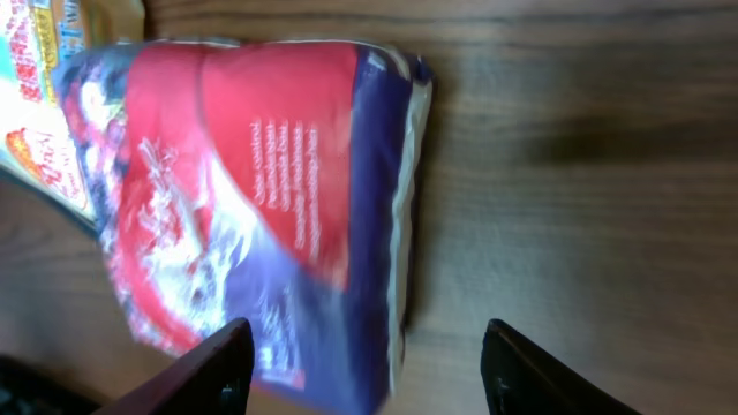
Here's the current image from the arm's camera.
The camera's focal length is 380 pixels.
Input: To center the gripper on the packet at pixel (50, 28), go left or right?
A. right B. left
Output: B
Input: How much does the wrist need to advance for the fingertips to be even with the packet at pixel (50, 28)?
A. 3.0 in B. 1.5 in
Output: A
